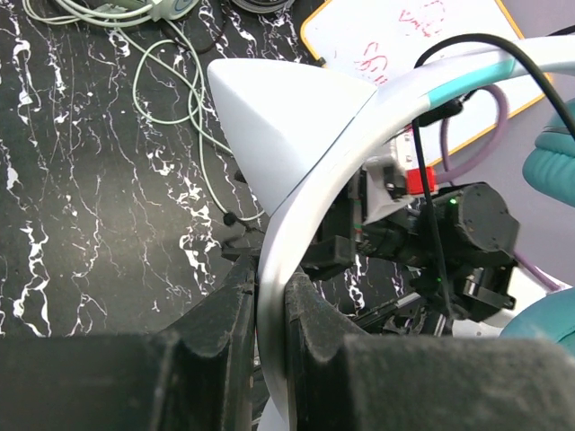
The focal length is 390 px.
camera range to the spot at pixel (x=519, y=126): 69.4 cm
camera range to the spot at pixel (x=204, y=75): 62.8 cm
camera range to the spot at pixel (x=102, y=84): 55.1 cm
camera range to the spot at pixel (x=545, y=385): 3.2 cm
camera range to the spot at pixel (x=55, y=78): 52.2 cm
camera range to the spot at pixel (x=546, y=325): 16.8 cm
